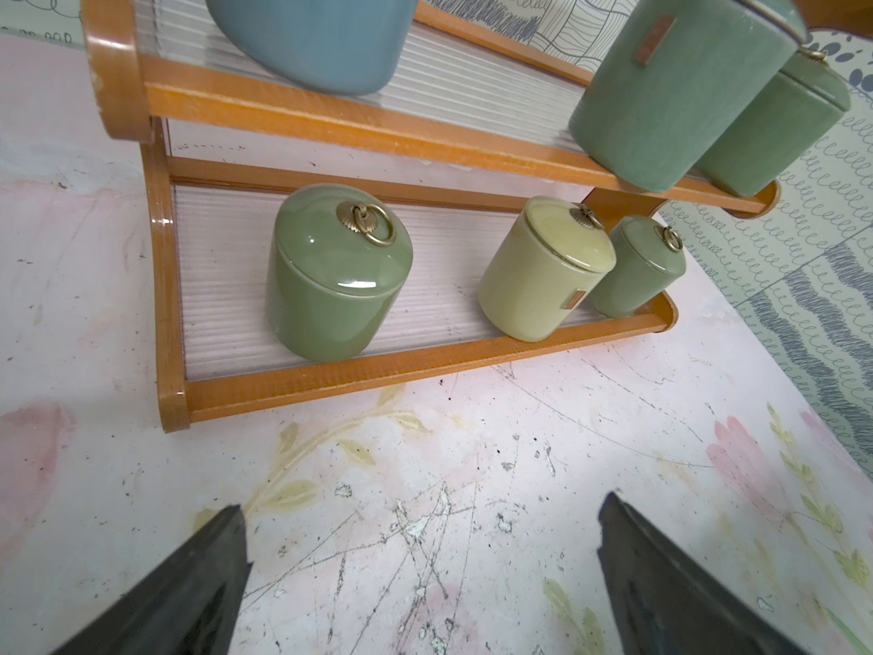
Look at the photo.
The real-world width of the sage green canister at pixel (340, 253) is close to three inches.
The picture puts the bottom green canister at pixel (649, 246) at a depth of thirteen inches.
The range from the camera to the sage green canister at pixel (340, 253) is seven inches.
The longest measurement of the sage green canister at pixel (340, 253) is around four inches.
